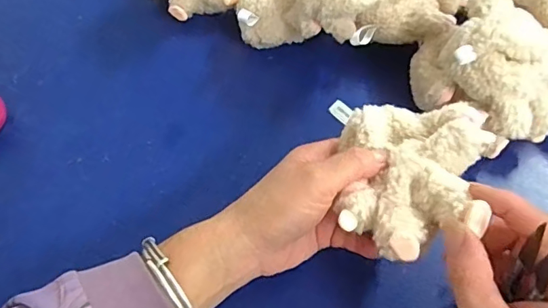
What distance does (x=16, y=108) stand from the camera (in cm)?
46.5

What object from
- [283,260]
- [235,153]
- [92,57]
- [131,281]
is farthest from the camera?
[92,57]

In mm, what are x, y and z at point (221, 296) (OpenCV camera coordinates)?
(-37, 95, 335)

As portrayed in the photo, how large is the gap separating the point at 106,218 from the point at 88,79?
0.558 feet

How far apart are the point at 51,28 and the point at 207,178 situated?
0.906 ft

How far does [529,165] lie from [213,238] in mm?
285

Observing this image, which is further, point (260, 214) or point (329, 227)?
point (329, 227)

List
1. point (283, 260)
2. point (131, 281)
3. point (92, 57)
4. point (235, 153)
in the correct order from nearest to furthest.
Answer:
1. point (131, 281)
2. point (283, 260)
3. point (235, 153)
4. point (92, 57)

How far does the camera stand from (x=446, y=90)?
0.412m

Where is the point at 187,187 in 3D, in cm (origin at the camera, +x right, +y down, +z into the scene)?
(-7.6, 2.8, 42.0)

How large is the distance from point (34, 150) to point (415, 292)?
35.1cm

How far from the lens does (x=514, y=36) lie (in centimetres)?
37.0

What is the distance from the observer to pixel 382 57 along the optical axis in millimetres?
481

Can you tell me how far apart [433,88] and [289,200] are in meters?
0.182

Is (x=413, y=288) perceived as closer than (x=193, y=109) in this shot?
Yes

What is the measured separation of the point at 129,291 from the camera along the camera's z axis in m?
0.308

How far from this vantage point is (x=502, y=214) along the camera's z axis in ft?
0.916

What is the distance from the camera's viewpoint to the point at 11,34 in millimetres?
523

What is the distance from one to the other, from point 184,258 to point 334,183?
11.0 cm

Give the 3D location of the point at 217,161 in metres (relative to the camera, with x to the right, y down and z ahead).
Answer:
(-0.052, 0.006, 0.433)

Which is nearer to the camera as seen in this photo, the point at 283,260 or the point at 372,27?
the point at 283,260

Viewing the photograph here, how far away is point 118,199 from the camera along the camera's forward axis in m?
0.414

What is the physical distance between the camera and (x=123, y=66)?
506 mm
